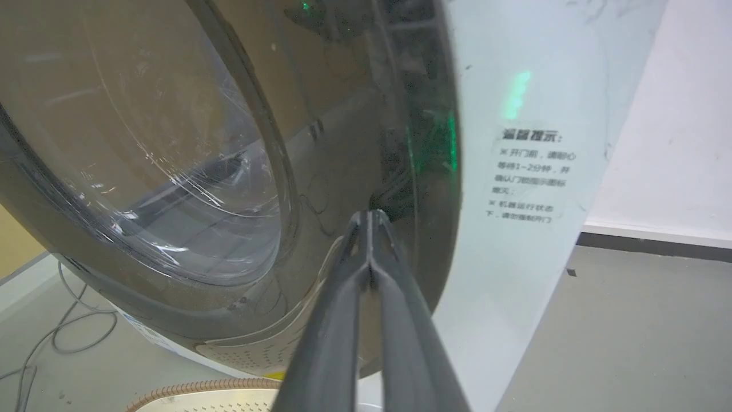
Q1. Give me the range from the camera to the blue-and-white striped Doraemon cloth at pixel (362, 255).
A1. I can't tell, because I don't see any blue-and-white striped Doraemon cloth.

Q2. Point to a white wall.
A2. (675, 143)

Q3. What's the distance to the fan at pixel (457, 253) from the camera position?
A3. No fan in view, so I can't say.

